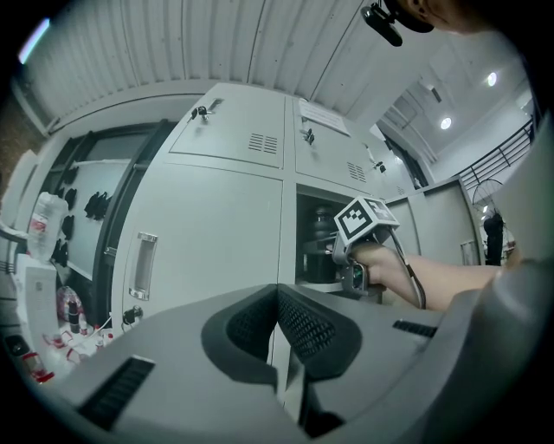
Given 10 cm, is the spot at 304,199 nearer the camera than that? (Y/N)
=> N
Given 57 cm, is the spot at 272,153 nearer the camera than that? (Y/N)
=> Y
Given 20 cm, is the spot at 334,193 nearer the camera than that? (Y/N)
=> N
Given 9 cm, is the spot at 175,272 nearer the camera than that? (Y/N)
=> N
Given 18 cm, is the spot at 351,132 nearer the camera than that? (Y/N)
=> N
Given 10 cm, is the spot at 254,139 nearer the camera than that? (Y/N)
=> N
